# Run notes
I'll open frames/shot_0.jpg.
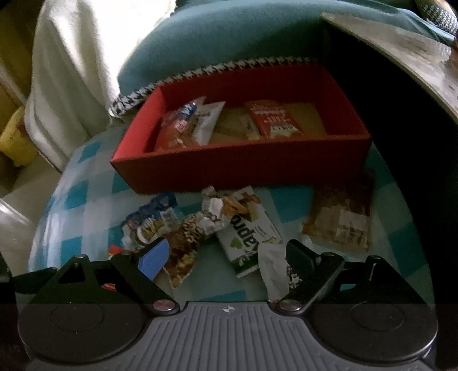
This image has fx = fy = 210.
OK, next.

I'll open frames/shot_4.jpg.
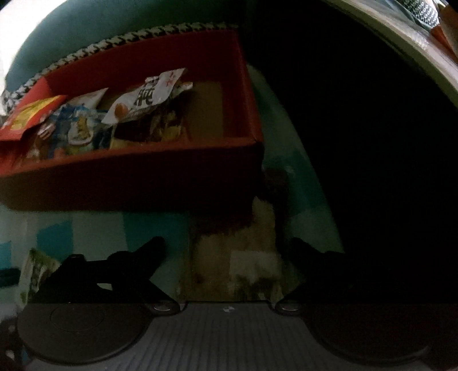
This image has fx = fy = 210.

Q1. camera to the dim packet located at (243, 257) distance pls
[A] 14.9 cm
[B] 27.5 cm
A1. A

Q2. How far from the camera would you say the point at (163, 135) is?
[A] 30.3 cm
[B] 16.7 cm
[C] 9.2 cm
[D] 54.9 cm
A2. B

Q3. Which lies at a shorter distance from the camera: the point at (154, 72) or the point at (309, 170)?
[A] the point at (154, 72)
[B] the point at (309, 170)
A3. B

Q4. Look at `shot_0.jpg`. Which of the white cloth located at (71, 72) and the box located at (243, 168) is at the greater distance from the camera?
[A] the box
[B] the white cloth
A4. B

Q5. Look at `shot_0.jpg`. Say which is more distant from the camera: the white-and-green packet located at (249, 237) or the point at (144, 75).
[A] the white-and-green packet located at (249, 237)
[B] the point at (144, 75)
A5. B

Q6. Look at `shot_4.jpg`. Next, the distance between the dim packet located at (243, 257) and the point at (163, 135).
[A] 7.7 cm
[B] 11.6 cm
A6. B

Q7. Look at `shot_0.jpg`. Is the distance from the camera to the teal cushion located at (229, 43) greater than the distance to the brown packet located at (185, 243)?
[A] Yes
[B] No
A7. A

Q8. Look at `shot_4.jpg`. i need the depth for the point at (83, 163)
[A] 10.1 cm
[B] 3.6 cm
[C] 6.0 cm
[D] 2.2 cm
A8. A

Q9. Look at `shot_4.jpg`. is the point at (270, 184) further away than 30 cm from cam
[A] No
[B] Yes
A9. A

